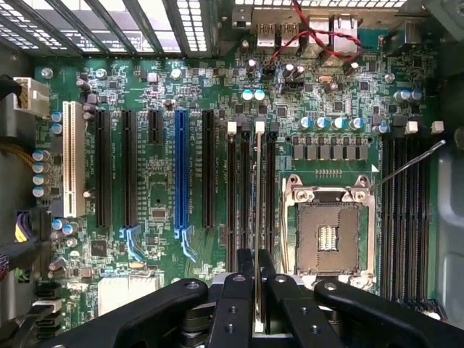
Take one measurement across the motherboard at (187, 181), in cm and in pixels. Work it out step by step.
True size ≈ 29.0 cm
Opposite edges: (36, 196), (407, 160)
Apparent size = √((407 − 36)² + (196 − 160)²) = 373 px
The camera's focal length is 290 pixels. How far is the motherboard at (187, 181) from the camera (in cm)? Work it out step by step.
Distance from the camera = focal length × true size ÷ apparent size = 290 × 29.0 ÷ 373 = 22.5 cm
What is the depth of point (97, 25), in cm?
17.6
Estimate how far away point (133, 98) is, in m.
0.224
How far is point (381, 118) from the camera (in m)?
0.230
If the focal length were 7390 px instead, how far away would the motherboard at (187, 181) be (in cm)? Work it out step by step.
Distance from the camera = focal length × true size ÷ apparent size = 7390 × 29.0 ÷ 373 = 574.6 cm
